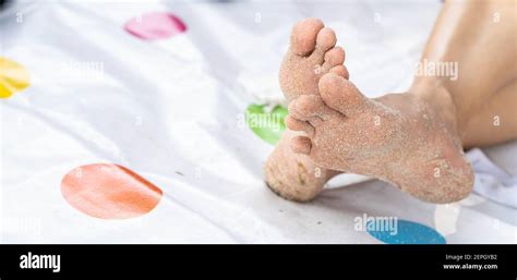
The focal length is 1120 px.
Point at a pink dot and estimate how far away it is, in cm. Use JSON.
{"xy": [155, 26], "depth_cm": 198.1}
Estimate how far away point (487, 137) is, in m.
1.707
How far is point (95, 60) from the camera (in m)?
1.852
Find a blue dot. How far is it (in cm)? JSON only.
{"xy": [406, 233], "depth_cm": 157.0}
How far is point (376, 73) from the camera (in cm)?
188.8
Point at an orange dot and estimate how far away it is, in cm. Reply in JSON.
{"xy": [109, 192], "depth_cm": 154.5}
